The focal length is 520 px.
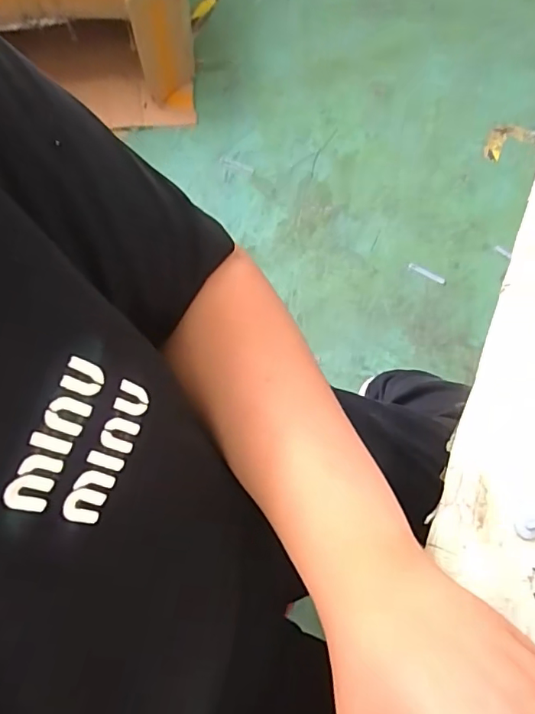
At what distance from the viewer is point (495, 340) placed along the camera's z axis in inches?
14.65

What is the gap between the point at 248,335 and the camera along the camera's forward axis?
337mm

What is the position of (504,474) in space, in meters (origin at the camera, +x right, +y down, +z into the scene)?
(0.161, 0.079, 0.333)

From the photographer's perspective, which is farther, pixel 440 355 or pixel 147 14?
pixel 147 14

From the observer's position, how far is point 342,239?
1268 millimetres

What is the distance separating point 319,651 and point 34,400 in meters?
0.462

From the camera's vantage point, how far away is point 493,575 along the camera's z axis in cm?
31.1

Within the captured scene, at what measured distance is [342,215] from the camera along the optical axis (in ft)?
4.235

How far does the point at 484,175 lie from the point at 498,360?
1089 millimetres

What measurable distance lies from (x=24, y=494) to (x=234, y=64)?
1.665 meters

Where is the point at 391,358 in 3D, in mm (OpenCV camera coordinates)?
(285, 3, 1141)

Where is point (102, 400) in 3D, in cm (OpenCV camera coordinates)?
(-6.9, 1.9, 24.5)

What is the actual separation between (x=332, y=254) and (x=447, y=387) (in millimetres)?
652

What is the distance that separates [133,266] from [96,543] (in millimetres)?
141

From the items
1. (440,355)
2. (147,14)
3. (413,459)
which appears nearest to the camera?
(413,459)

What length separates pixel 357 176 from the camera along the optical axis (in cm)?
134.6

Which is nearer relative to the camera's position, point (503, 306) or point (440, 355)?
point (503, 306)

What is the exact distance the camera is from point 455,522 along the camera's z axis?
0.326 m

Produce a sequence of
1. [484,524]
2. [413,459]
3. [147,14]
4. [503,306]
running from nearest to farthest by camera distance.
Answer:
[484,524]
[503,306]
[413,459]
[147,14]

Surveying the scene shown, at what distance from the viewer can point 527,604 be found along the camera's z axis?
0.302m

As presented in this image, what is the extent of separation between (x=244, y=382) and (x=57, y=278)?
0.389ft

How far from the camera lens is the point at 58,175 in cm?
25.8
